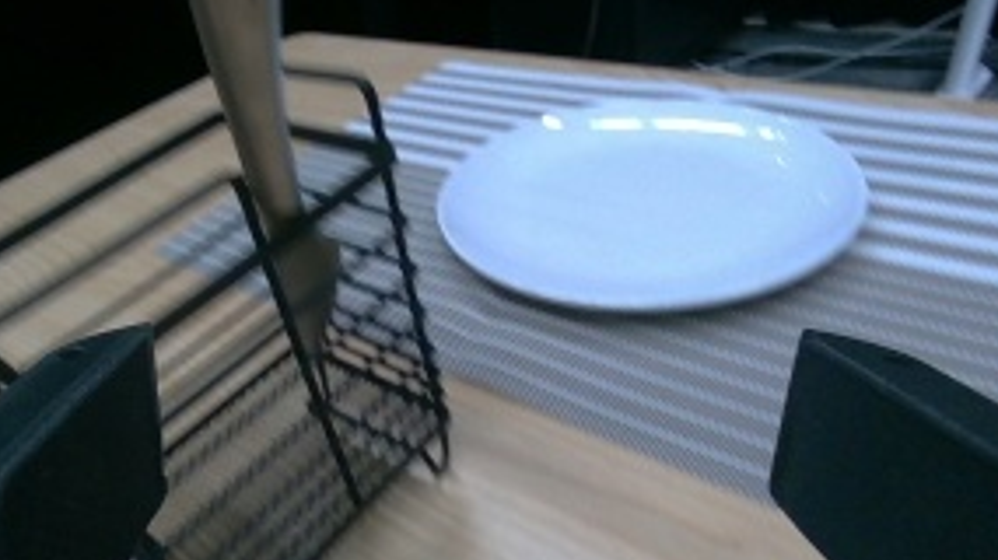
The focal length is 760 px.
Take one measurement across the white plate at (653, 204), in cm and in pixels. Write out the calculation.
Physical size ~ 19.3 cm
Edge pixels: (439, 206), (866, 206)
Apparent size = 866 - 439 = 427 px
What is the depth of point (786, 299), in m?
0.317
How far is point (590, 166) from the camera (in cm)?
42.5
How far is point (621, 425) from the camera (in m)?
0.281
